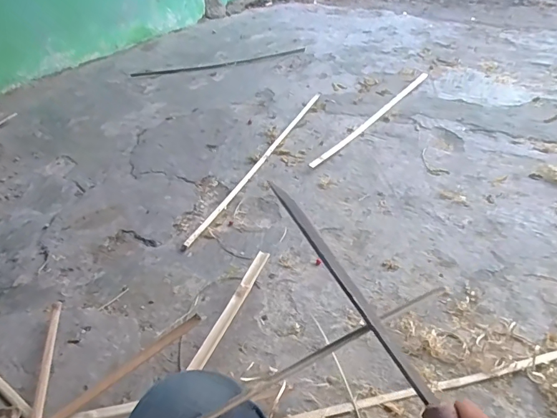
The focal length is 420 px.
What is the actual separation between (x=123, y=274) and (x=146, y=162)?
24.35 inches

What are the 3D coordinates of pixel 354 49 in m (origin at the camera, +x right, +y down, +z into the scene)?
(0.466, -0.979, 2.601)

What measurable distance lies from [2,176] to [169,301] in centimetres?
101.8

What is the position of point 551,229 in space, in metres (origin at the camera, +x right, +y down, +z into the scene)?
(0.767, 0.057, 1.202)

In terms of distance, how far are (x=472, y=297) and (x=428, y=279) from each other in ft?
0.348

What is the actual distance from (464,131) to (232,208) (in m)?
0.995

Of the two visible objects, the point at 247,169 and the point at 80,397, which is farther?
the point at 247,169

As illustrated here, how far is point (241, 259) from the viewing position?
117.1 centimetres

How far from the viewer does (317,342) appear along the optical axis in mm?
949

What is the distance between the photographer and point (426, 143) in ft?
5.343

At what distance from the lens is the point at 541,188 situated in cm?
135.9

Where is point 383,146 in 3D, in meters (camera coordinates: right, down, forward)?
(0.400, -0.238, 1.621)

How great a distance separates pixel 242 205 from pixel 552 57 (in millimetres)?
2043

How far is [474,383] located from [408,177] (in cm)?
74.5

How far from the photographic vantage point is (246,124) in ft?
6.019

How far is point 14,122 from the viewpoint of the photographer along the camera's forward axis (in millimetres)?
2051

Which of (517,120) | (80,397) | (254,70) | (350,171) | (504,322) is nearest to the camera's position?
(80,397)

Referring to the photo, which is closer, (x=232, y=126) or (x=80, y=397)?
(x=80, y=397)

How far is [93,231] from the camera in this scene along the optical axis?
1.287 meters

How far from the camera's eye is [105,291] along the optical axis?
43.50 inches

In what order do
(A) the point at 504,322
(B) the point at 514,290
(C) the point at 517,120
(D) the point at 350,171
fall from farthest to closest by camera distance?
(C) the point at 517,120 → (D) the point at 350,171 → (B) the point at 514,290 → (A) the point at 504,322

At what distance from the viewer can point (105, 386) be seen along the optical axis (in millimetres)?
859
